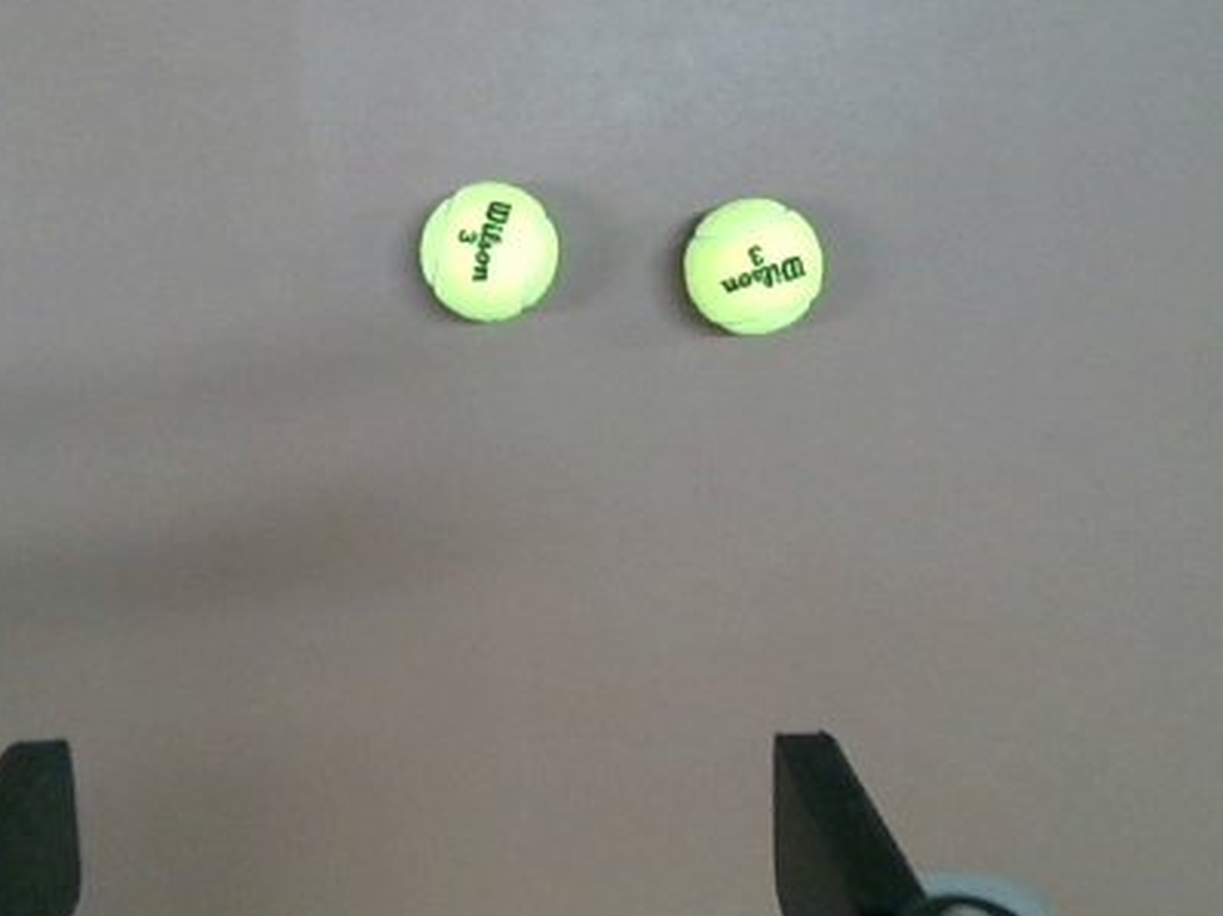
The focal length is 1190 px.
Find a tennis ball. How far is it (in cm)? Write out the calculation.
Location: (485, 237)
Edge pixels: (488, 182), (488, 320)
Apparent size = 320 - 182 = 138 px
Physical size ~ 6.7 cm
Depth = focal length * physical size / apparent size = 1190 * 6.7 / 138 = 57.8 cm
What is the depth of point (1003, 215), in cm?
63.2
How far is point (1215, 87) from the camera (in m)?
0.625
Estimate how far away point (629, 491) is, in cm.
64.9
